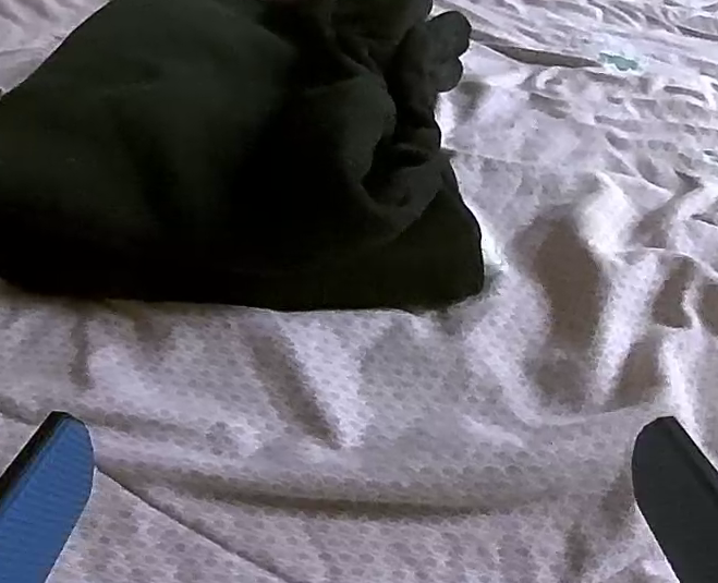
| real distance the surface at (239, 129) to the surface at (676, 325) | 177 mm. |
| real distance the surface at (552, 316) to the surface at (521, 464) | 63 mm. |
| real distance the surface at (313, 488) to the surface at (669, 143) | 275 mm. |
